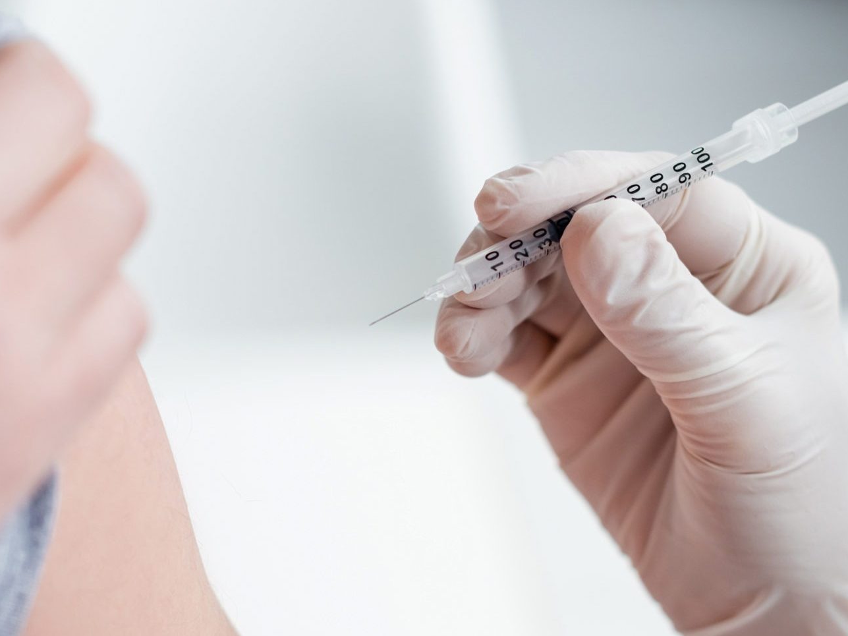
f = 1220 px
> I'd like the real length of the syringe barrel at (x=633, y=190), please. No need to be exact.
10 cm
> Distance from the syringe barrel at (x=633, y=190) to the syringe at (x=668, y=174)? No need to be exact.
1 cm
